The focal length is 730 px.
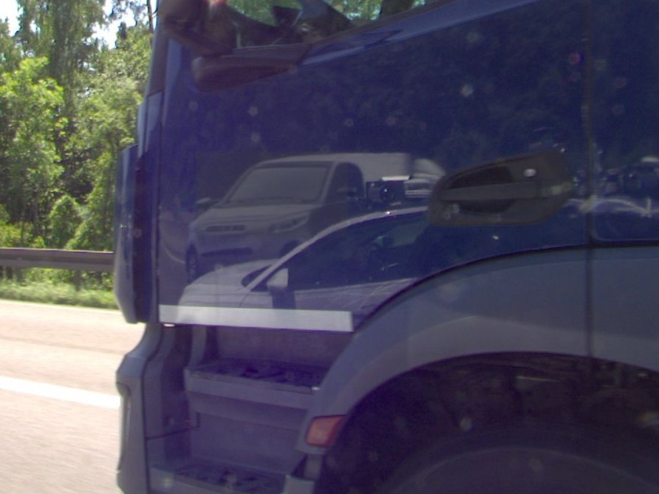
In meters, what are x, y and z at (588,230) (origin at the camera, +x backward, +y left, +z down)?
(-1.65, -0.53, -0.04)

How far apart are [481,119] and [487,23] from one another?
0.71 feet

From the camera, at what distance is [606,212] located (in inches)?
65.2

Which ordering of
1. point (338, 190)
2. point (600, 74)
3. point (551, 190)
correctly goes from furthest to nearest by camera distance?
point (338, 190), point (551, 190), point (600, 74)

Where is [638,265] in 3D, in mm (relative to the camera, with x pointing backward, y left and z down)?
(-1628, -616, 31)

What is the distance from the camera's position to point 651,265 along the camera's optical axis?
1617 millimetres

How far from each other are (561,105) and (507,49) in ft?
0.55

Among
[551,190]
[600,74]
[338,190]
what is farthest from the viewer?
[338,190]

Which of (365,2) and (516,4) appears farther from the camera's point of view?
(365,2)

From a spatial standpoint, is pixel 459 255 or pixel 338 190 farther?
pixel 338 190

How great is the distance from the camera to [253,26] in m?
1.97

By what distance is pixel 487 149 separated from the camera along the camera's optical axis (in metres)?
1.77

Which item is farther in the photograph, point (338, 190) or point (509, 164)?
point (338, 190)

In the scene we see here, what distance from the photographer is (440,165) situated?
179cm

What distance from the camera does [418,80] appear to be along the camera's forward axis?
1776mm

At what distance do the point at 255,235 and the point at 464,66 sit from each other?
686 millimetres

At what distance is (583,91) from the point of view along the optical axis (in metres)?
1.68

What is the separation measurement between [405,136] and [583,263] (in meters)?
0.47

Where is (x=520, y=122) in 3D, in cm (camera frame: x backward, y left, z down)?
(-172, -42, -27)

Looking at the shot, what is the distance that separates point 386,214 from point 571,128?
45 centimetres

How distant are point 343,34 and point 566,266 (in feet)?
2.70

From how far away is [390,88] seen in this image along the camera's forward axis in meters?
1.80

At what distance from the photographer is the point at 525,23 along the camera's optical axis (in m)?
1.69
